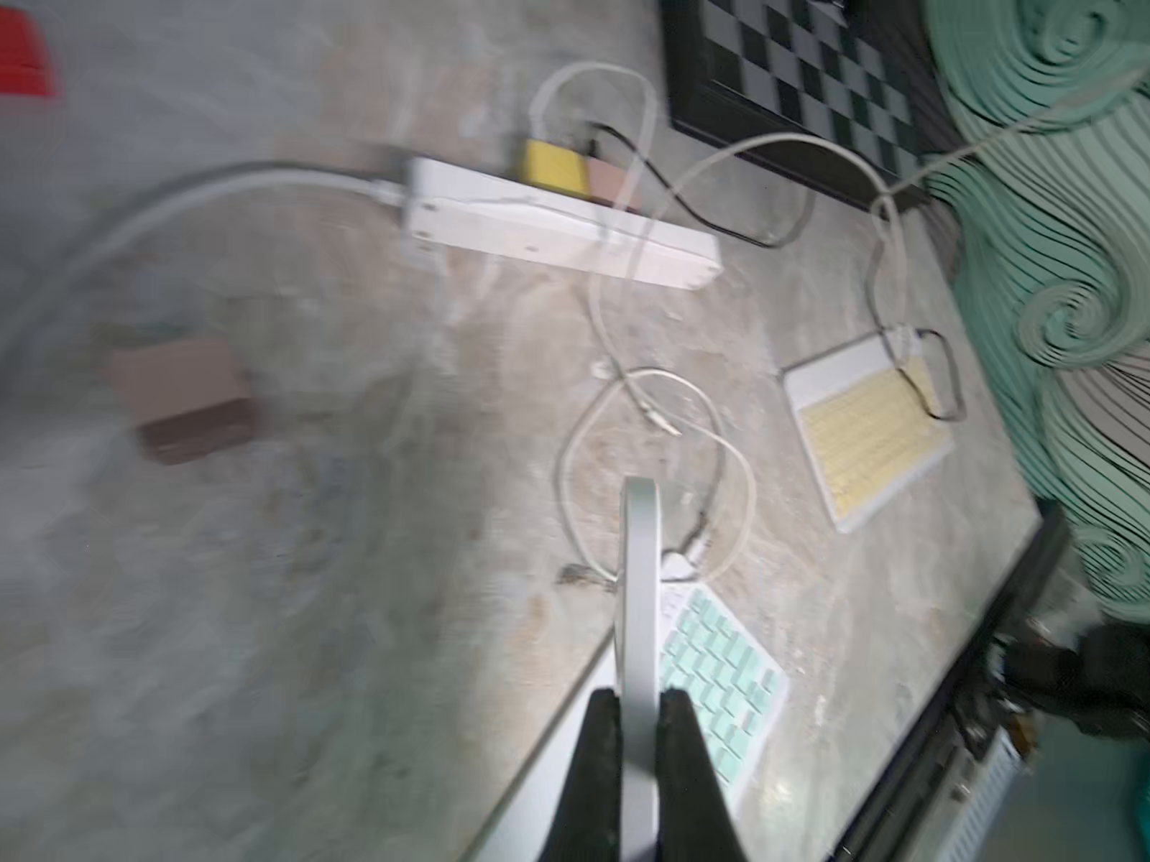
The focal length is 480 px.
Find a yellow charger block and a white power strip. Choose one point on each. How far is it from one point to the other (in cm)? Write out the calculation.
Yellow charger block: at (553, 166), depth: about 33.2 cm
White power strip: at (476, 210), depth: about 28.4 cm
Offset across the image: about 6.2 cm
Depth offset = 33.2 - 28.4 = 4.8 cm
Distance = sqrt(offset across the image^2 + depth offset^2) = sqrt(6.2^2 + 4.8^2) = 7.8 cm
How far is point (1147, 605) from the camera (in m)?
0.673
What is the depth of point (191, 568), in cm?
22.5
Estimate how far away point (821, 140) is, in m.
0.482
